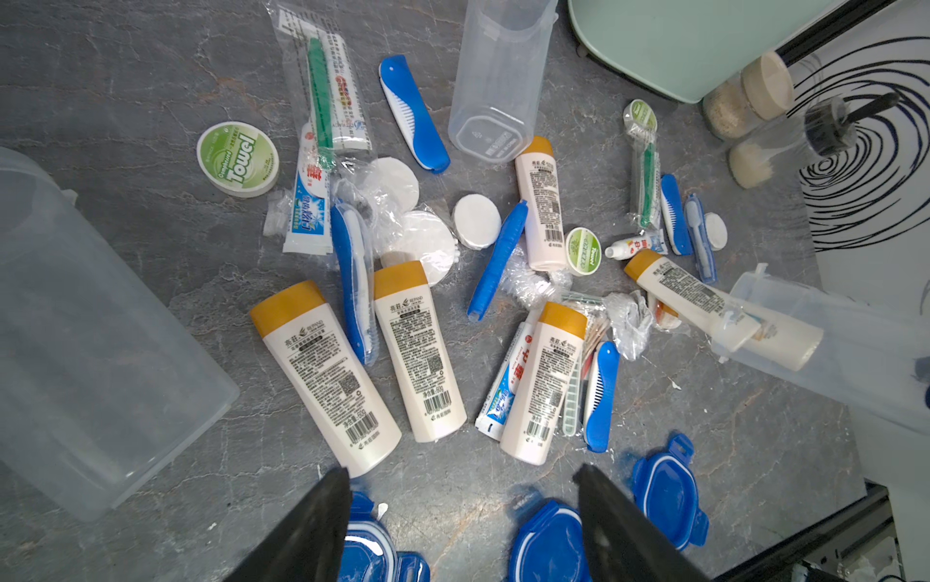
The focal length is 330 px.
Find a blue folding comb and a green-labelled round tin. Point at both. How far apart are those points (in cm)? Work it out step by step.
Blue folding comb: pixel (413, 110), depth ~ 27.5 cm
Green-labelled round tin: pixel (238, 157), depth ~ 21.5 cm
Difference across the image ~ 12.3 cm
Depth difference = 27.5 - 21.5 = 6.0 cm
Distance = sqrt(difference across the image**2 + depth difference**2) = sqrt(12.3**2 + 6.0**2) = 13.7 cm
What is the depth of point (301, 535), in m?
0.067
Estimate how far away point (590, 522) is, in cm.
8.3
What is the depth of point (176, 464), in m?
0.186
